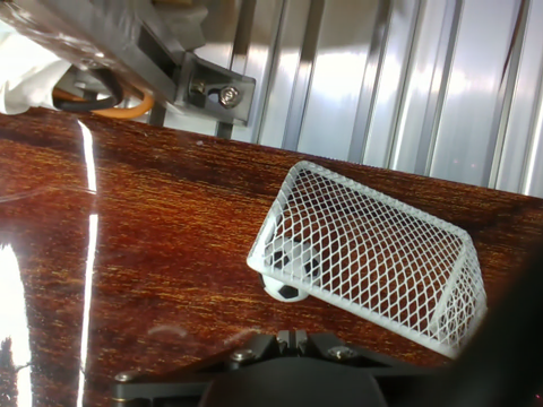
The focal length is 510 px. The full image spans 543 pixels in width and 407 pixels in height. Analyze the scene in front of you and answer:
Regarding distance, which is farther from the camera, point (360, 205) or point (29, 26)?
point (360, 205)

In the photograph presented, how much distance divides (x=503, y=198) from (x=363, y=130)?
0.092 meters

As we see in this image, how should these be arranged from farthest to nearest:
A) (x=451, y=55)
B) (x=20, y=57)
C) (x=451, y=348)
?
(x=451, y=55) > (x=20, y=57) > (x=451, y=348)

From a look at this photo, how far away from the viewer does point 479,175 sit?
0.296 metres

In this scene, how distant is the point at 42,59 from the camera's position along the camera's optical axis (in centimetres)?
27.3

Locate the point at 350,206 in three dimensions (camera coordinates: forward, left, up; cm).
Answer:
(29.5, -4.6, -0.2)

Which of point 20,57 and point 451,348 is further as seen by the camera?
point 20,57

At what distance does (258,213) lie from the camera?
30.0cm

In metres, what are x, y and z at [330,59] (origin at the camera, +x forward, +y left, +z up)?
(0.301, -0.035, 0.086)

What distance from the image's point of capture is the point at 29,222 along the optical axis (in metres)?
0.303

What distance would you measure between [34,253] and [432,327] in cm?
22.9

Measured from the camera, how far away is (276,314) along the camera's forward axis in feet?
0.981

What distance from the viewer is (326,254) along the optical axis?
291 millimetres

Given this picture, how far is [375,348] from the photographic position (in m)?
0.296

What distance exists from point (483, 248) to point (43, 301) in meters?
0.256

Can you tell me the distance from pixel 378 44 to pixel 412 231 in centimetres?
11.2

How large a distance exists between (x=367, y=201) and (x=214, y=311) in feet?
0.359

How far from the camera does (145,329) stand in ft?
0.985

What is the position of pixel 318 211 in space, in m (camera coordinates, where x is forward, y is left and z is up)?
(0.295, -0.027, -0.005)

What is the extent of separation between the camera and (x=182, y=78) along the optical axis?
265 millimetres

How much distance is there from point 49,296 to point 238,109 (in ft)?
0.501

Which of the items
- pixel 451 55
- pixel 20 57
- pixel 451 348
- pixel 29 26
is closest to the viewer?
pixel 29 26
